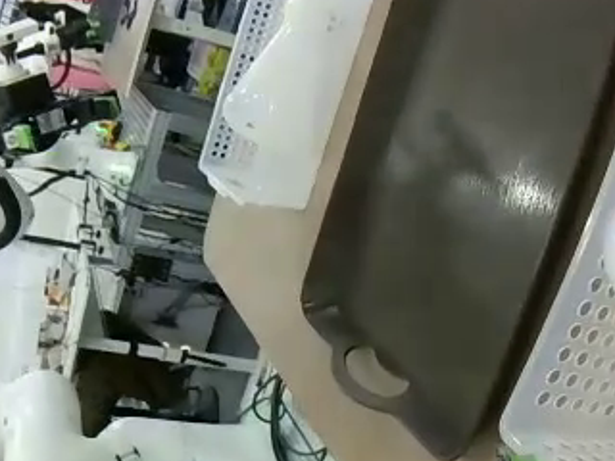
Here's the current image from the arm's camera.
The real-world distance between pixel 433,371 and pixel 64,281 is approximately 238 cm.
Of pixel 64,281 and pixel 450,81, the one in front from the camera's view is pixel 450,81.
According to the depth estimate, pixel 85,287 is 248 cm from the camera.
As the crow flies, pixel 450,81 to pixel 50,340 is 230 cm.
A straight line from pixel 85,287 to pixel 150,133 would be 62 cm long.
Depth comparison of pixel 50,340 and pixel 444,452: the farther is pixel 50,340.
